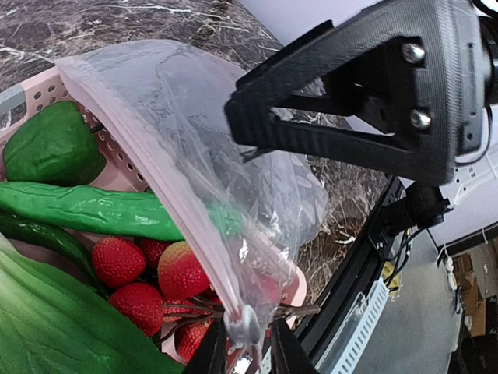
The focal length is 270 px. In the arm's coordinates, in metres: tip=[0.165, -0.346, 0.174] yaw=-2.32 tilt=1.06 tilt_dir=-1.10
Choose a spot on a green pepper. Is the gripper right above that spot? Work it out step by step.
Green pepper: pixel (82, 208)
Where the gripper would land: (241, 329)
Offset right in the picture ≈ -0.077 m
Offset up in the picture ≈ 0.070 m
Picture right, in the arm's axes = (cos(yaw), sin(yaw)) = (cos(-2.32), sin(-2.32)) = (-0.681, -0.732)
Picture up, in the arm's axes = (-sin(yaw), cos(yaw)) = (0.732, -0.681)
Move = offset right · picture right + offset up · picture up = -0.077 · (-0.681, -0.732) + 0.070 · (0.732, -0.681) = (0.104, 0.009) m
Target = tip + move = (0.165, -0.346) + (0.104, 0.009) = (0.269, -0.337) m
Distance to move = √(0.104² + 0.009²) = 0.104 m
Lined up (within 0.02 m)? 0.104 ≥ 0.02, so no
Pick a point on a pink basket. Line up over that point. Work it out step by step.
Pink basket: pixel (43, 89)
Where the gripper would land: (241, 329)
Offset right in the picture ≈ -0.148 m
Offset up in the picture ≈ 0.160 m
Picture right, in the arm's axes = (cos(yaw), sin(yaw)) = (cos(-2.32), sin(-2.32)) = (-0.681, -0.732)
Picture up, in the arm's axes = (-sin(yaw), cos(yaw)) = (0.732, -0.681)
Move = offset right · picture right + offset up · picture up = -0.148 · (-0.681, -0.732) + 0.160 · (0.732, -0.681) = (0.218, -0.001) m
Target = tip + move = (0.165, -0.346) + (0.218, -0.001) = (0.383, -0.347) m
Distance to move = √(0.218² + (-0.001)²) = 0.218 m
Lined up already (within 0.02 m)? 0.218 ≥ 0.02, so no
